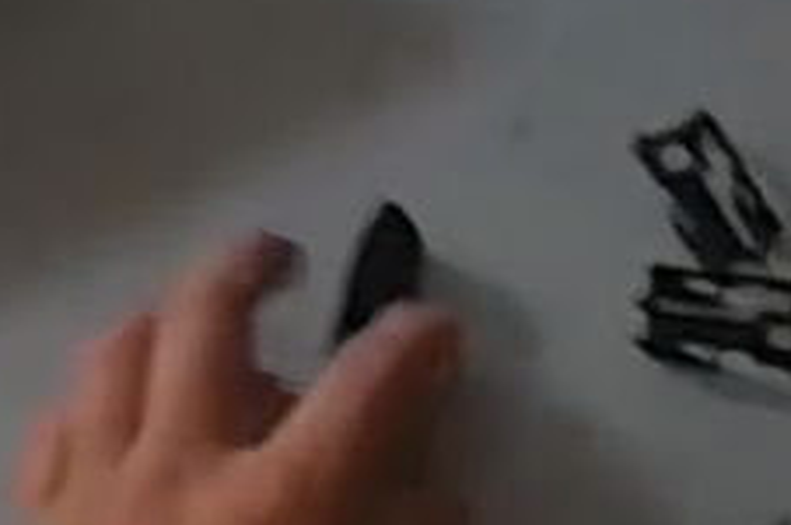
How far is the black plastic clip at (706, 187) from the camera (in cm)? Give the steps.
Opposite edges: (675, 121), (765, 265)
True size ≈ 4.0 cm
Size in the image = sqrt((765 - 675)^2 + (265 - 121)^2) = 170 px
Focal length ≈ 2080 px
Distance = focal length * true size / size in the image = 2080 * 4.0 / 170 = 48.9 cm
